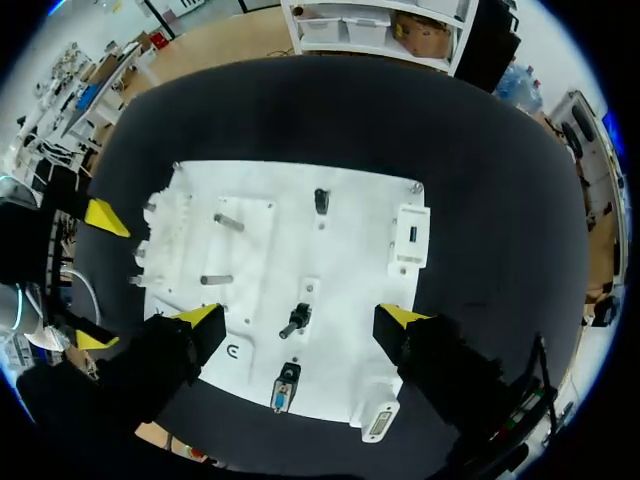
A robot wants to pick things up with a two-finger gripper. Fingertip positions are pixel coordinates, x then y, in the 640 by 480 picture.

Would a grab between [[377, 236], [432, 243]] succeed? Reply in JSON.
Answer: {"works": true}

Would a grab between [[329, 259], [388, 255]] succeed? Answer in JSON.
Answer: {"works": false, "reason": "finger_hits_object"}

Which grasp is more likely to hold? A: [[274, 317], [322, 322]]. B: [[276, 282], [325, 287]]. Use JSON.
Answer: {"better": "A", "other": "misses"}

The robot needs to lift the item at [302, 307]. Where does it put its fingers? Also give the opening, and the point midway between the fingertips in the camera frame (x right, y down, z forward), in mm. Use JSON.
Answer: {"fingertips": [[280, 311], [319, 324]], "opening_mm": 34, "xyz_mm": [-7, 68, 162]}

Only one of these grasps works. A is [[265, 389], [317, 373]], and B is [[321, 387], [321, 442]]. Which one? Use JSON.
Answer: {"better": "A", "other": "misses"}

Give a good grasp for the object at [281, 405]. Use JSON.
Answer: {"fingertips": [[268, 376], [312, 385]]}

